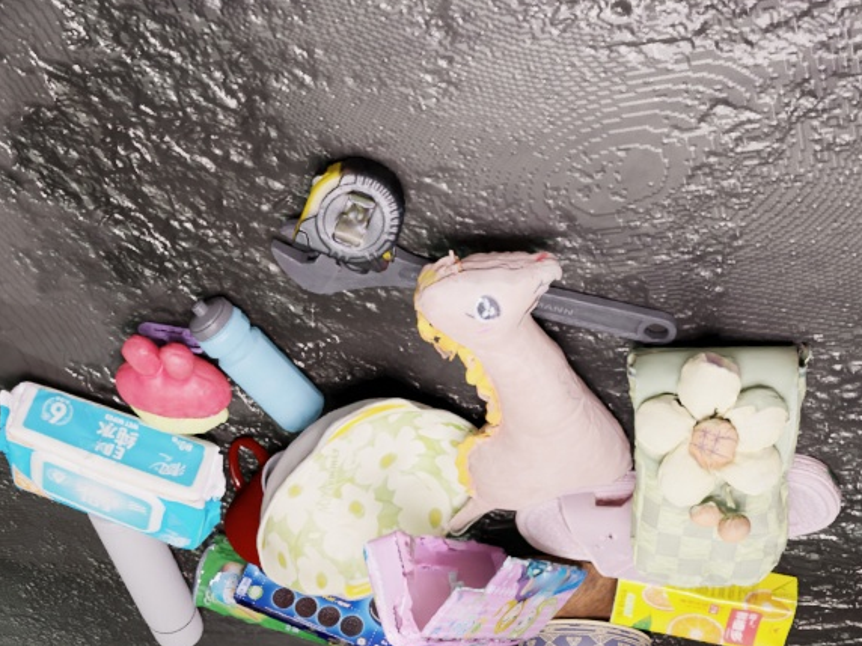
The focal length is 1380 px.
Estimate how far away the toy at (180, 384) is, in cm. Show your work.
Edge pixels: (115, 372), (230, 402)
True span across the view ≈ 9.1 cm
Span in the image = √((230 − 115)² + (402 − 372)²) = 119 px
Depth = focal length × true span ÷ span in the image = 1380 × 9.1 ÷ 119 = 105.5 cm
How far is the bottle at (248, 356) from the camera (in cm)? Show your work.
Edge pixels: (195, 304), (313, 421)
True span across the view ≈ 12.3 cm
Span in the image = √((313 − 195)² + (421 − 304)²) = 166 px
Depth = focal length × true span ÷ span in the image = 1380 × 12.3 ÷ 166 = 102.3 cm
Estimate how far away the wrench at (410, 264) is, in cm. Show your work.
Edge pixels: (271, 254), (676, 333)
True span across the view ≈ 27.4 cm
Span in the image = √((676 − 271)² + (333 − 254)²) = 413 px
Depth = focal length × true span ÷ span in the image = 1380 × 27.4 ÷ 413 = 91.6 cm
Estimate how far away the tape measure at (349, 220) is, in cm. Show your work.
Edge pixels: (379, 163), (338, 262)
True span across the view ≈ 6.7 cm
Span in the image = √((379 − 338)² + (262 − 163)²) = 107 px
Depth = focal length × true span ÷ span in the image = 1380 × 6.7 ÷ 107 = 86.4 cm
